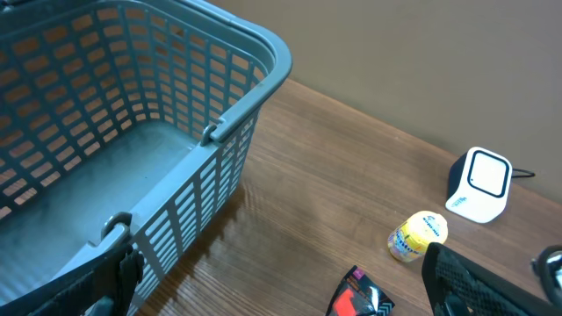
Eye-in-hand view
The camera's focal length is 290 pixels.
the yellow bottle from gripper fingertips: 407 millimetres
